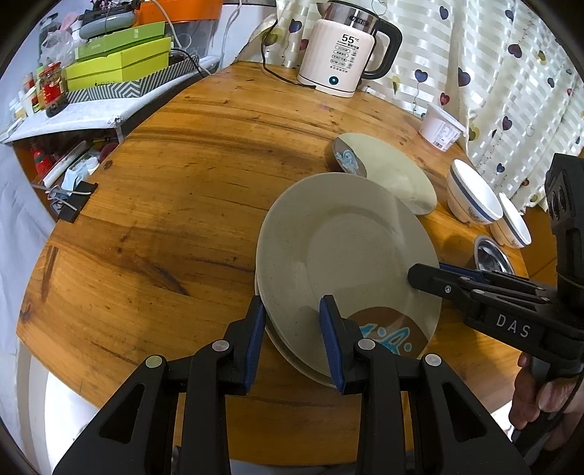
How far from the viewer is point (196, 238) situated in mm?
161

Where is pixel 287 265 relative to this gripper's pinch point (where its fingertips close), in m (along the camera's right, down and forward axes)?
(-0.001, -0.023, 0.003)

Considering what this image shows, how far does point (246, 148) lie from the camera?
23.1cm

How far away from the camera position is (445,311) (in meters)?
0.18

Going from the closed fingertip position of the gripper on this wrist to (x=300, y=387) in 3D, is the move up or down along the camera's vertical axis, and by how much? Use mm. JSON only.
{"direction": "down", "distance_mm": 56}

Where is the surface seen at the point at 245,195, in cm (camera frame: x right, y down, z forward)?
(-4.0, -4.4, 19.4)

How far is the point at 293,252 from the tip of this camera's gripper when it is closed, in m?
0.03

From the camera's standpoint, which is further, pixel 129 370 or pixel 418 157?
pixel 418 157

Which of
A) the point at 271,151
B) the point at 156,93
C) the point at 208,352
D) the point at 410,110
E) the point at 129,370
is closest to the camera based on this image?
the point at 208,352

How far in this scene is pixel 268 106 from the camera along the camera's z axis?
1.003 ft

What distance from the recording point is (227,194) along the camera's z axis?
190mm

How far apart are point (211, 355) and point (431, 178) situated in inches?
15.49

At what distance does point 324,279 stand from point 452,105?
2.630 feet

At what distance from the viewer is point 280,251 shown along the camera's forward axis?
13.4 centimetres

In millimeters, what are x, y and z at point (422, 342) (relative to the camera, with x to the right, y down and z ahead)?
(98, 72, 133)

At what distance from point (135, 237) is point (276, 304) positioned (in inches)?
4.94

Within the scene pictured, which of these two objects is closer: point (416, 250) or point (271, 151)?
point (416, 250)

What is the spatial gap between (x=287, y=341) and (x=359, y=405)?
7.9 centimetres

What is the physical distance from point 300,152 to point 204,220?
145mm

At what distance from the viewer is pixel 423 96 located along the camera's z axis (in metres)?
0.52

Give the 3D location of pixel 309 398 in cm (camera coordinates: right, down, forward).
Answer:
(1.2, 9.8, 11.8)

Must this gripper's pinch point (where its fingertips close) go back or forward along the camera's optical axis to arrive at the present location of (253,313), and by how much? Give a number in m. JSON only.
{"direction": "back", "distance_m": 0.029}

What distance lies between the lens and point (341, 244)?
0.16m

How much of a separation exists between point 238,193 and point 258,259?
0.09 metres

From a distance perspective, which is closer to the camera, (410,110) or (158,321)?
(158,321)

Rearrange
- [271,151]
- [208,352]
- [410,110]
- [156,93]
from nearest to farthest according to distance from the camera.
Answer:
[208,352] < [271,151] < [156,93] < [410,110]

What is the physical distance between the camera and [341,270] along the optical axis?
152 millimetres
